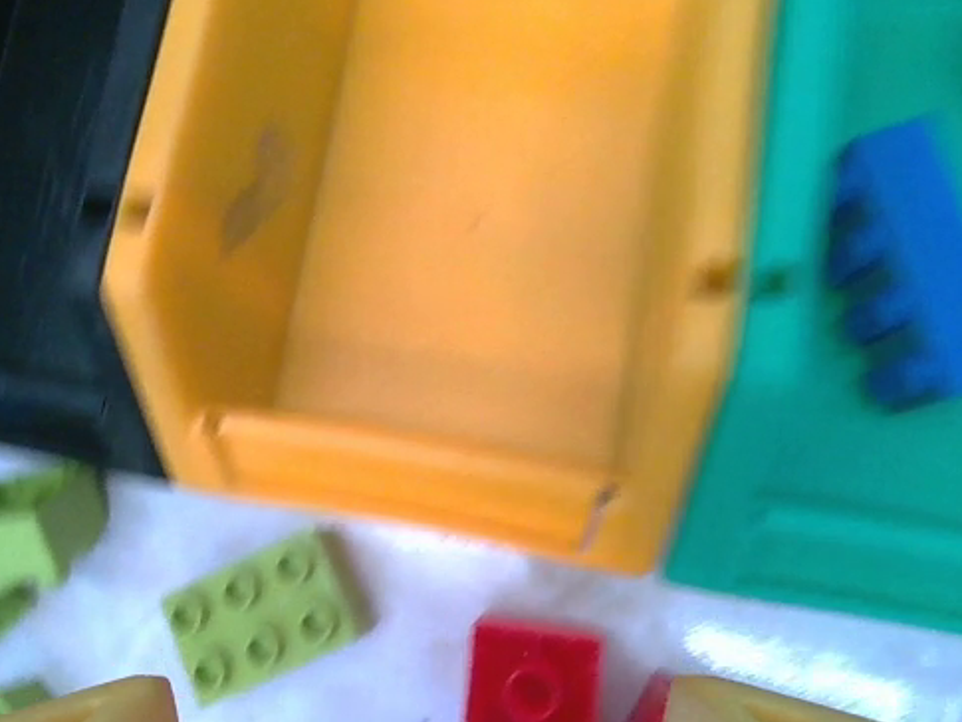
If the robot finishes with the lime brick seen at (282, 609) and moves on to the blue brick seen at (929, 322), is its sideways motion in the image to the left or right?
right

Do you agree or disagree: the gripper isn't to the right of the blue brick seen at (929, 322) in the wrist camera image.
agree

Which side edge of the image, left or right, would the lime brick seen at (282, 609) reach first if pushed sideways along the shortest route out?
left

